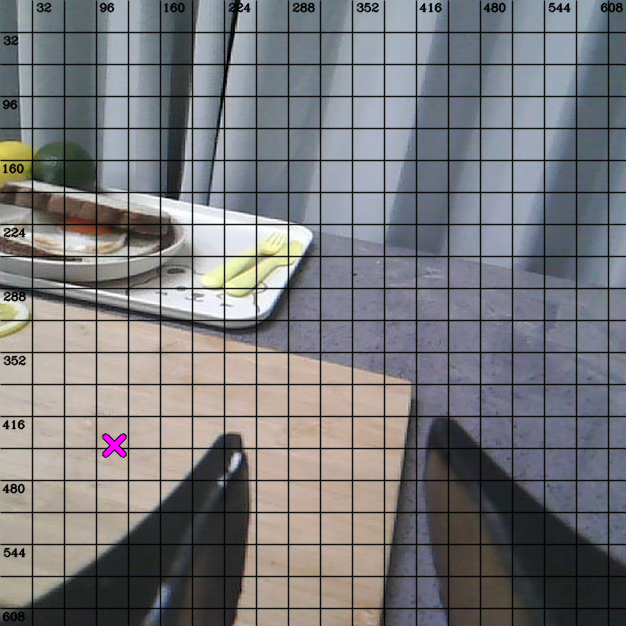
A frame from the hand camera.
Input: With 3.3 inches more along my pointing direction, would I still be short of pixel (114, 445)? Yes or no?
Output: yes
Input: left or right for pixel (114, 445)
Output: left
